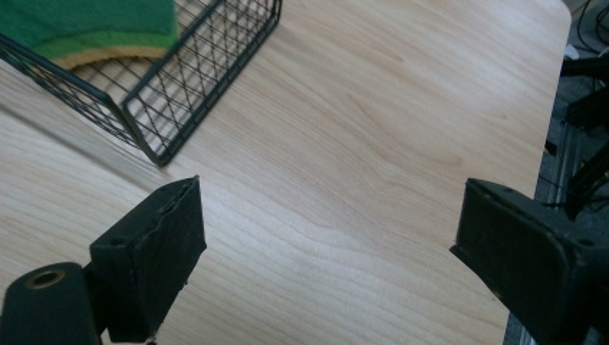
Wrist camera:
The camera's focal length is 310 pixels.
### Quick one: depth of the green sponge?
18.8 cm

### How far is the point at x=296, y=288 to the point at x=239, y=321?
3.6 cm

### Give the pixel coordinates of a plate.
No plate in view, so I can't say.

